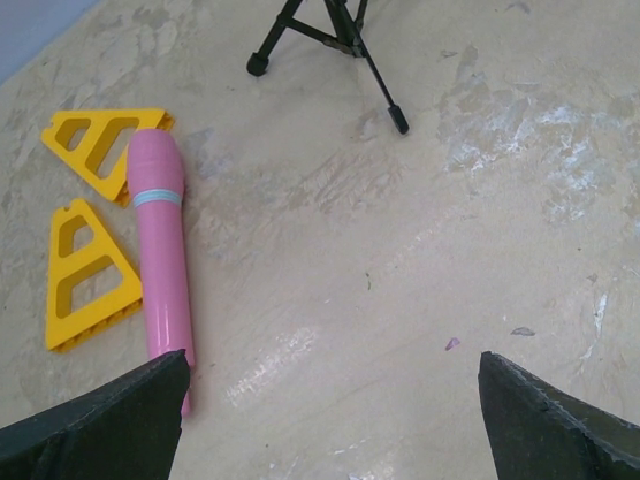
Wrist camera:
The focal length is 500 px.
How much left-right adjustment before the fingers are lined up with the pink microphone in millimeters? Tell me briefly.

About 152 mm to the left.

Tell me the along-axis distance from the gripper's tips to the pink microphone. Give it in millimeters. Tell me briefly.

About 236 mm along the axis.

